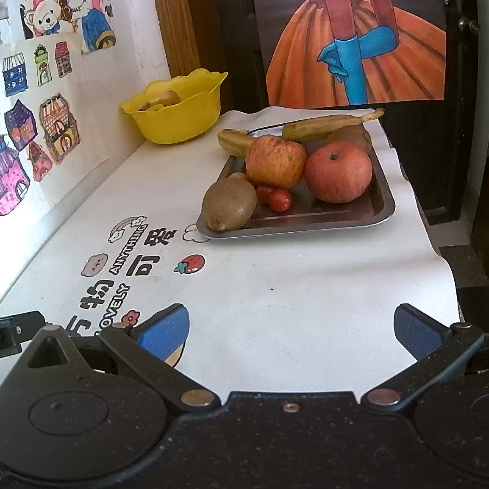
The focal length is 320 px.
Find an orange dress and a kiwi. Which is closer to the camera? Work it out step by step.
Orange dress: at (411, 73), depth ~ 88.3 cm
Kiwi: at (229, 203), depth ~ 30.8 cm
Comparison: 30.8 < 88.3
Closer: kiwi
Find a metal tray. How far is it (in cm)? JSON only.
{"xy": [307, 214], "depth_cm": 33.5}
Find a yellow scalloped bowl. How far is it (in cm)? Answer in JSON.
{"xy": [178, 122], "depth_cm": 52.6}
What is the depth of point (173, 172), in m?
0.478
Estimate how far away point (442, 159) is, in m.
1.089
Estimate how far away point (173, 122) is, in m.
0.521
